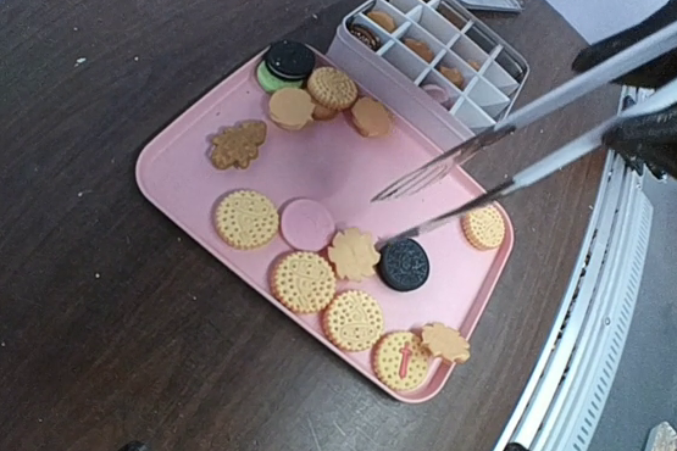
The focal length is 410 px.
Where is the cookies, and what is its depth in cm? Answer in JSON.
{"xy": [247, 218], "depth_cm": 30.7}
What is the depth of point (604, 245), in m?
0.45
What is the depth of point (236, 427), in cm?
27.5
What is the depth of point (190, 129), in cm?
32.1
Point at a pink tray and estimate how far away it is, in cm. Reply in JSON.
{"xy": [347, 168], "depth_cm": 35.4}
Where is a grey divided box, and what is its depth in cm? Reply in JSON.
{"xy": [432, 34], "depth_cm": 41.3}
